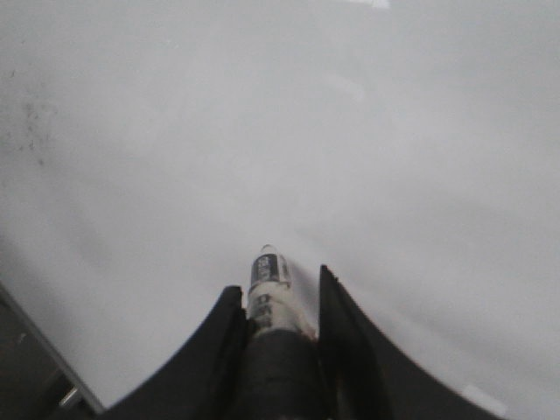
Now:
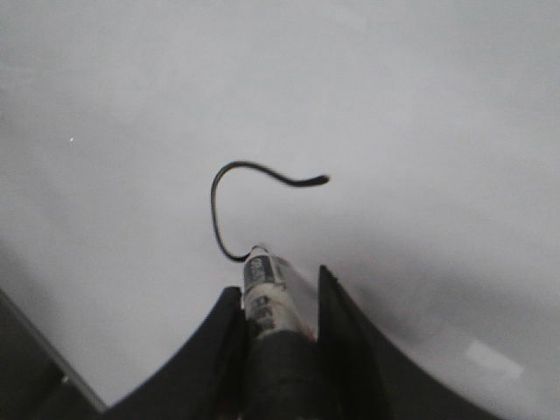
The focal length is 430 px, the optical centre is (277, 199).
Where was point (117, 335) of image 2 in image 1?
[132, 352]
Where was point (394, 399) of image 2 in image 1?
on the gripper
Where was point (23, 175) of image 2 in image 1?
[60, 208]
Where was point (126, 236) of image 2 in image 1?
[150, 265]
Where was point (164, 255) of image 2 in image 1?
[183, 283]
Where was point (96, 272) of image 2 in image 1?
[119, 295]
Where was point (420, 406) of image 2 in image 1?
on the gripper
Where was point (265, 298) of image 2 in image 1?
on the gripper
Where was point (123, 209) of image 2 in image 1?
[150, 243]
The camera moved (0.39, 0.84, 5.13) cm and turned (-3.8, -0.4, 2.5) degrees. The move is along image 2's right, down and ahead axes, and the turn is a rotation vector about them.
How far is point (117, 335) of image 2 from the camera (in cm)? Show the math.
In image 1: (132, 352)
Lens distortion: small
Corrected for the turn = (132, 352) rotated by (3.8, 0.4, -2.5) degrees = (144, 326)
Parallax in x = 144 - 117 = 27 px
Pixels from centre = 144 - 277 = -133 px
Depth = (focal length · move right - pixels from centre · move ahead) / parallax = (430 · 0.39 - (-133) · 5.13) / 27 = (167.7 - (-682.29)) / 27 = 849.99 / 27 = 31.5 cm
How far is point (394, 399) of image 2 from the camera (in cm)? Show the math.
In image 1: it moves with the camera, so can't triangulate
Estimated depth ≈ 6.5 cm
